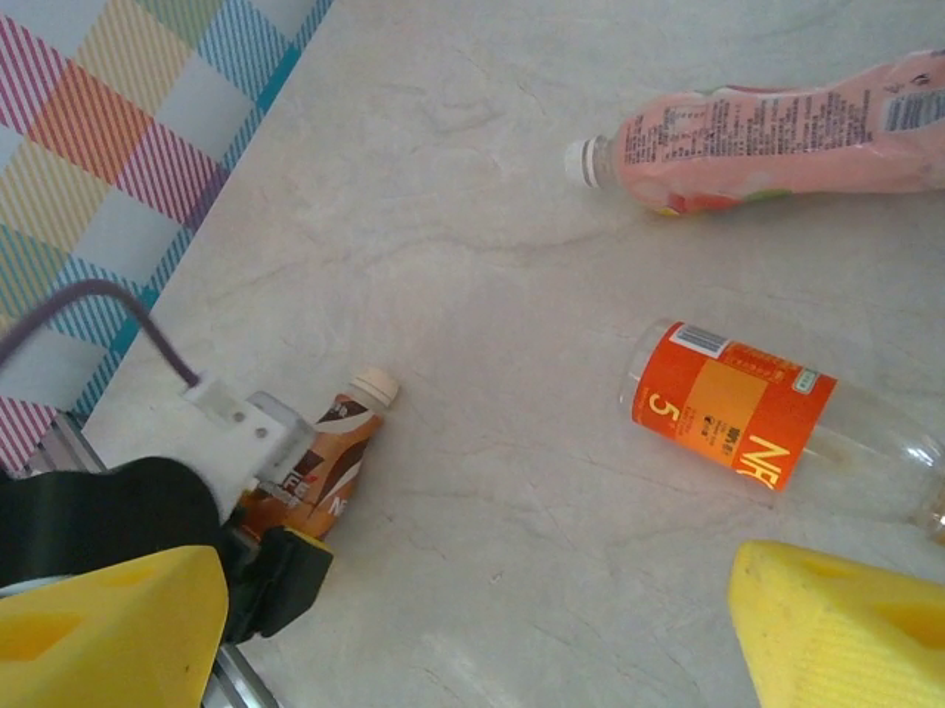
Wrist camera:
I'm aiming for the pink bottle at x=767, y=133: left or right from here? right
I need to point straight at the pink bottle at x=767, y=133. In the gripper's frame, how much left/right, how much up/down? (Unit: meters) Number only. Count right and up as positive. [0.150, 0.045]
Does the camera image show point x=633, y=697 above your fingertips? No
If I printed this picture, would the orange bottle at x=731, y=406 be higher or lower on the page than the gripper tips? Higher
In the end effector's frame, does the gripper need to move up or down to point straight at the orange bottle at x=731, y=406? down
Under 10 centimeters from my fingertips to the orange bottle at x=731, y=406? No
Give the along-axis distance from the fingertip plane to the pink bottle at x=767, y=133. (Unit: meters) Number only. 0.245
